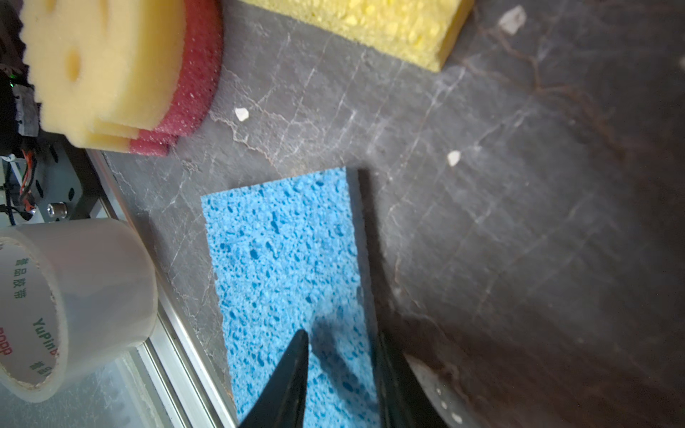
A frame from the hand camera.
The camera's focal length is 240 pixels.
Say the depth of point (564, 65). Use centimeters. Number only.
7.4
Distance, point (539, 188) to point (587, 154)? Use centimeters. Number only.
1.5
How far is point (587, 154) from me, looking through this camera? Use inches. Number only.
2.9
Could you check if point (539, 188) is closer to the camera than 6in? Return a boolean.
true
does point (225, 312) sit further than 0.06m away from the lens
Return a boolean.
true
